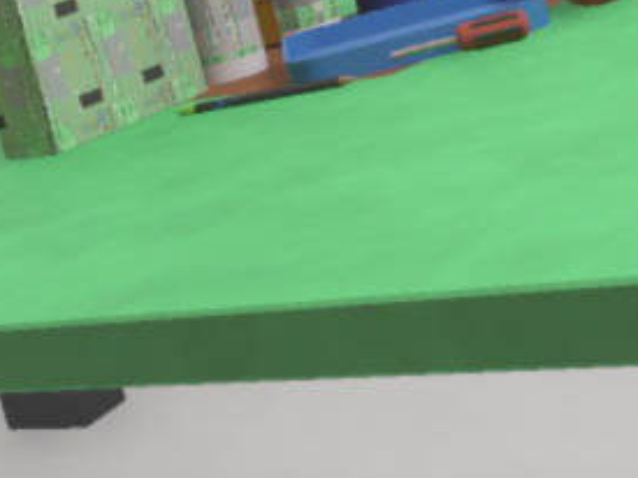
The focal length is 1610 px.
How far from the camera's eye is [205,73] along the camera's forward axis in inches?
48.22

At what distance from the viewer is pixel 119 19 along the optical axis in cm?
112.5

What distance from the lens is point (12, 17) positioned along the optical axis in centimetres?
105.8

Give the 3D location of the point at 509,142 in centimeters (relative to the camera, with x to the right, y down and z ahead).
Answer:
(8.6, -4.4, 75.2)

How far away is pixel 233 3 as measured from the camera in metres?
1.211

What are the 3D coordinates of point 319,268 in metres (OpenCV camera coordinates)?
(0.000, 0.011, 0.618)

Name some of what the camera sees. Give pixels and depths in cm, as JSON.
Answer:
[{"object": "pen", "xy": [265, 96], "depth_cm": 106.7}]

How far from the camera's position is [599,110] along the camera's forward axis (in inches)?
30.39

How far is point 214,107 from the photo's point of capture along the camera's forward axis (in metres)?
1.086

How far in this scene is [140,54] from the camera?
113.9 cm

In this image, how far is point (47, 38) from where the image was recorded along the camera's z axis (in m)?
1.071
